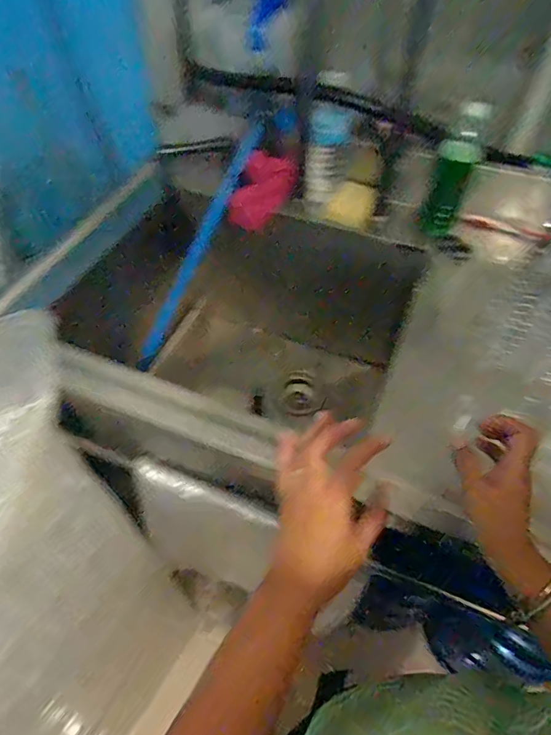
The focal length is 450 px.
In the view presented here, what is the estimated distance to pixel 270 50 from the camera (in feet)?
2.307

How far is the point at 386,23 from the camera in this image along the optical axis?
518mm

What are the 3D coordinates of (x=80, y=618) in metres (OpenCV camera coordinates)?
(-0.258, 0.331, 0.598)

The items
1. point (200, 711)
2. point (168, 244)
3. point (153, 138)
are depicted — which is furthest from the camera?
point (168, 244)

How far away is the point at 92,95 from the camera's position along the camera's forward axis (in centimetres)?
78.9

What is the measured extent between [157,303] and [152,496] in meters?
0.417

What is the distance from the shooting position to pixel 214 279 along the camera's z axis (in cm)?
98.5

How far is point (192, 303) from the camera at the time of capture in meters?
1.015

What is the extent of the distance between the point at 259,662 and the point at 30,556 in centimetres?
27.9

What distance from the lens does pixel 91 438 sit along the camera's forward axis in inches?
32.21

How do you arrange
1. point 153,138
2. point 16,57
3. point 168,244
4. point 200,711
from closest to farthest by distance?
point 200,711, point 16,57, point 153,138, point 168,244

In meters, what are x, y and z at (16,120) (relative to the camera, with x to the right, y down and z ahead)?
(-0.435, -0.415, 0.761)

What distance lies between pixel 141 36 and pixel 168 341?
0.574 m

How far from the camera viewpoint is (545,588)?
37.4 centimetres

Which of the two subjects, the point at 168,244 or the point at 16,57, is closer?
the point at 16,57

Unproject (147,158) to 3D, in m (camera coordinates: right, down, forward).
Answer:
(-0.250, -0.407, 0.883)

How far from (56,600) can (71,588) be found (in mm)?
20

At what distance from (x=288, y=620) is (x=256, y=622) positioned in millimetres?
24

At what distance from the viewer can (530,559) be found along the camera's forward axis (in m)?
0.385

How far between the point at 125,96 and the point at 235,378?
0.588 metres

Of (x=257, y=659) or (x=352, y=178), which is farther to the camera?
(x=352, y=178)

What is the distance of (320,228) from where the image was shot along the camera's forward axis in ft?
2.793

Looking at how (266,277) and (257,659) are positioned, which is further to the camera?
(266,277)
